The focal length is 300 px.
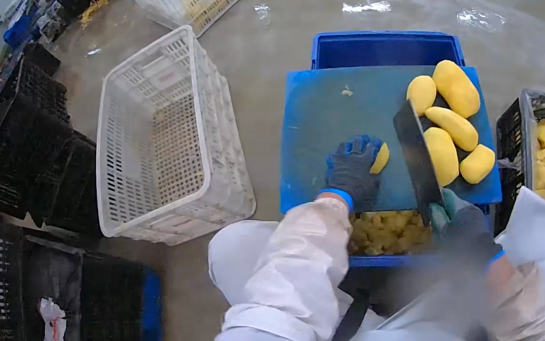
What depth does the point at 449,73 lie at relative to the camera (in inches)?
20.35

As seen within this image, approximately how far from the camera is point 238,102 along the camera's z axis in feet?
3.604

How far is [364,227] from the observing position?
0.693 metres

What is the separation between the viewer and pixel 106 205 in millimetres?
746

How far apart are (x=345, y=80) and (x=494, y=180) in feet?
1.285

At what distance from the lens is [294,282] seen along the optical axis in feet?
1.006

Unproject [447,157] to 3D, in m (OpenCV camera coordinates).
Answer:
(0.321, -0.026, 0.476)

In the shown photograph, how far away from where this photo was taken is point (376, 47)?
642 millimetres

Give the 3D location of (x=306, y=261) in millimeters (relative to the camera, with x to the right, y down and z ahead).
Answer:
(37, 106, 332)

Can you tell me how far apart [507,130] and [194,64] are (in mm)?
945

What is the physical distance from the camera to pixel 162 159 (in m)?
1.078

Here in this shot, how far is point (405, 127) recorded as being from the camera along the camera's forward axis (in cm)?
45.8

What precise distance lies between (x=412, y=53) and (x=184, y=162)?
0.825 meters

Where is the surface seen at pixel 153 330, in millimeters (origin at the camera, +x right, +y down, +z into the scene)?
(-440, 523, 839)

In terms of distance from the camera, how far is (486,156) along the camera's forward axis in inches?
18.27
